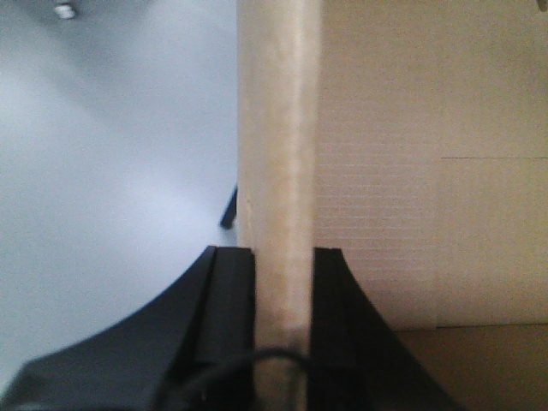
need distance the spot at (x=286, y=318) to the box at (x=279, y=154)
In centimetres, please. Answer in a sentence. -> As the crow flies, the spot at (x=286, y=318) to the box at (x=279, y=154) is 3 centimeters.
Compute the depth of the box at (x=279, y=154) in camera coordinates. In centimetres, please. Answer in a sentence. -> From the viewpoint of this photo, the box at (x=279, y=154) is 8 centimeters away.
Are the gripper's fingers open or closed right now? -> They are apart, with a pale wooden piece between them.
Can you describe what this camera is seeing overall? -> A pale wooden bar or edge runs up the middle of the view, with dark gripper fingers on either side of it near the bottom. To the right is brown cardboard, and to the left is a smooth, pale grey-blue surface. The picture is rather blurry.
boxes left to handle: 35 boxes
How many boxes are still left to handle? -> 35 boxes
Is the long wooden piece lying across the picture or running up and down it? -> It runs up and down the picture.
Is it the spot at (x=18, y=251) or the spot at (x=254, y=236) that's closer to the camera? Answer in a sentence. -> When the spot at (x=18, y=251) and the spot at (x=254, y=236) are compared by distance to the camera, the closer is the spot at (x=254, y=236).
